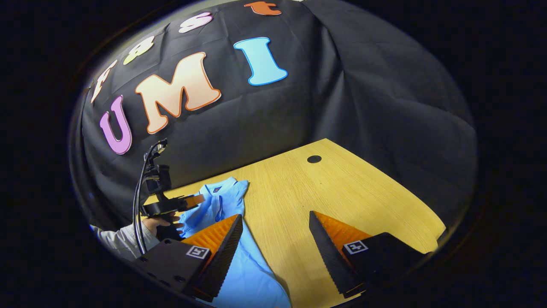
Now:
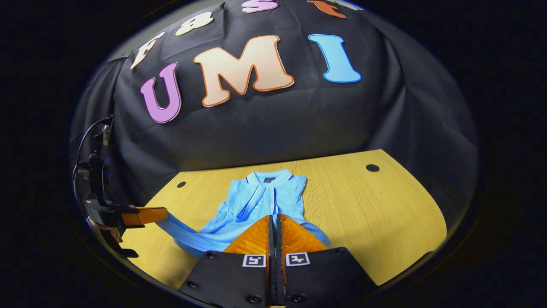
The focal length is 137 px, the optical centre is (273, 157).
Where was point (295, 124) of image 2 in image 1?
[229, 133]
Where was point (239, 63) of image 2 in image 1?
[171, 87]
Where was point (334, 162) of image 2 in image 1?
[275, 161]
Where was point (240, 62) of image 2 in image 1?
[172, 86]
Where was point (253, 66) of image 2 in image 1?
[183, 87]
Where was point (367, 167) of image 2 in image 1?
[309, 159]
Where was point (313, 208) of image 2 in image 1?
[253, 208]
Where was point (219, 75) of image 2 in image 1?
[156, 102]
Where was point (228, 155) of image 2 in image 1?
[182, 173]
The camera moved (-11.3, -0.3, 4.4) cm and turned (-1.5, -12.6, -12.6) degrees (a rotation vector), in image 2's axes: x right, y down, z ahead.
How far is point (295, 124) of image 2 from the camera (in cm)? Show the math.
Match in image 1: (229, 133)
Lens distortion: too large to triangulate
Depth by eye ≈ 49.5 cm
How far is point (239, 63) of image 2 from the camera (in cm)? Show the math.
Match in image 1: (171, 87)
Lens distortion: too large to triangulate
Depth by eye ≈ 37.6 cm
